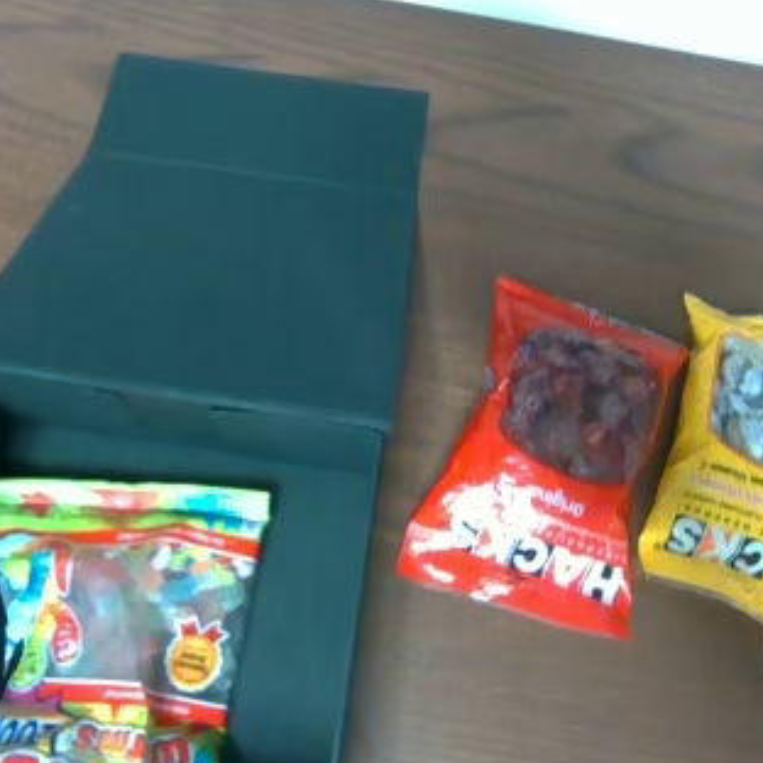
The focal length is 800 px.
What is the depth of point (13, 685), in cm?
35.2
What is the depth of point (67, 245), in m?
0.41
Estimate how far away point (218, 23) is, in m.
0.52
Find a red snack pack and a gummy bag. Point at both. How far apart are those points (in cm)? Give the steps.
Red snack pack: at (517, 534), depth ≈ 38.8 cm
Gummy bag: at (121, 558), depth ≈ 37.1 cm
Difference in the image plane ≈ 18.9 cm
Depth difference = 38.8 - 37.1 = 1.7 cm
Distance = sqrt(difference in the image plane^2 + depth difference^2) = sqrt(18.9^2 + 1.7^2) = 19.0 cm
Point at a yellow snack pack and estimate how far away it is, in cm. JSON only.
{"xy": [761, 482], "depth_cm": 39.5}
